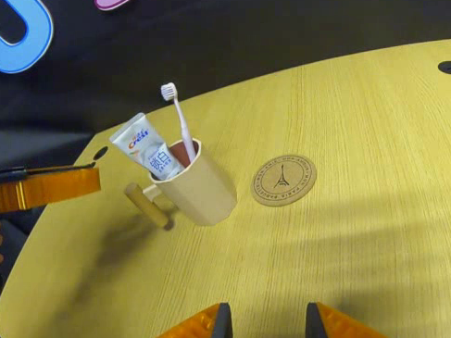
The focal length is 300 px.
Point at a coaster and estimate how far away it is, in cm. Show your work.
Location: (286, 177)
Opposite edges: (252, 190), (314, 169)
Size in pixels = √((314 − 252)² + (190 − 169)²) = 65 px
True size ≈ 8.8 cm
Depth = focal length × true size / size in pixels = 300 × 8.8 / 65 = 40.6 cm
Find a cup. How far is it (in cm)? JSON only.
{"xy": [200, 191], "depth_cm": 36.1}
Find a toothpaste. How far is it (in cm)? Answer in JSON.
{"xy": [138, 140], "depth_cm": 31.5}
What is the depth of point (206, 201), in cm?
36.9
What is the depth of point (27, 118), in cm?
69.7
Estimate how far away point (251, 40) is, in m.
0.543
